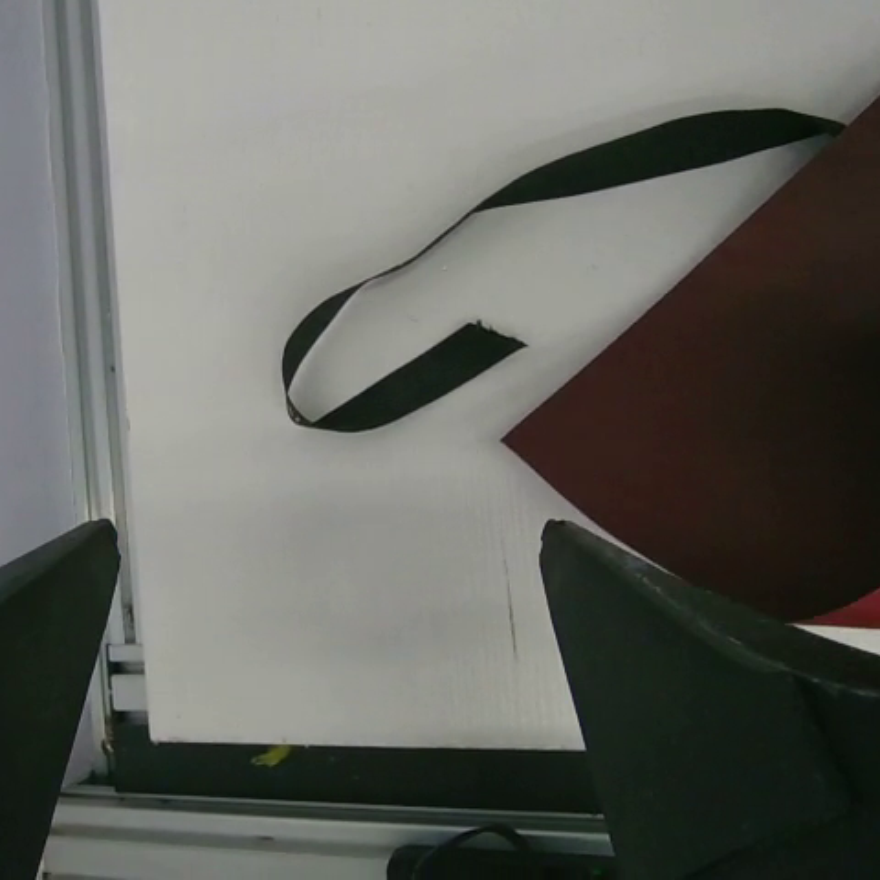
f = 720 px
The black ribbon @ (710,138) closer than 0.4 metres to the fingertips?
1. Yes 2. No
1
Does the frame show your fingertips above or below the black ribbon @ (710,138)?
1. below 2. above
1
